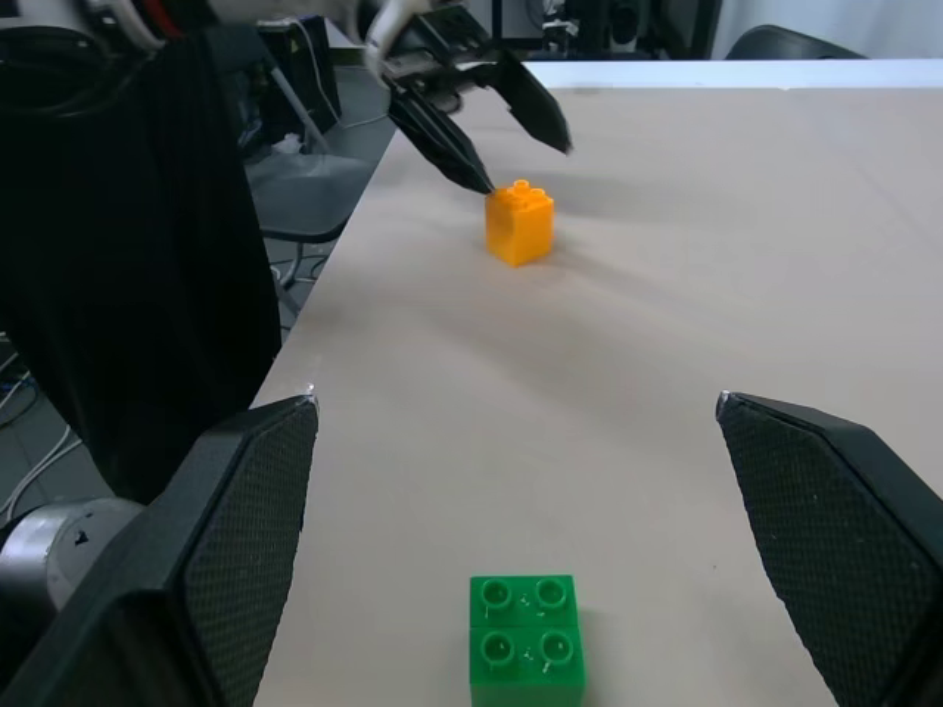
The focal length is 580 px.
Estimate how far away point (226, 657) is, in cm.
6.3
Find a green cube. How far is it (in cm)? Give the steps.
Position in the image: (525, 639)
Opposite edges: (469, 640), (582, 640)
Size in the image = 582 - 469 = 113 px
Physical size ≈ 3.1 cm
Depth = focal length × physical size / size in the image = 580 × 3.1 / 113 = 15.9 cm
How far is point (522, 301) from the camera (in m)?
0.334
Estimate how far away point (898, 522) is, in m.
0.062
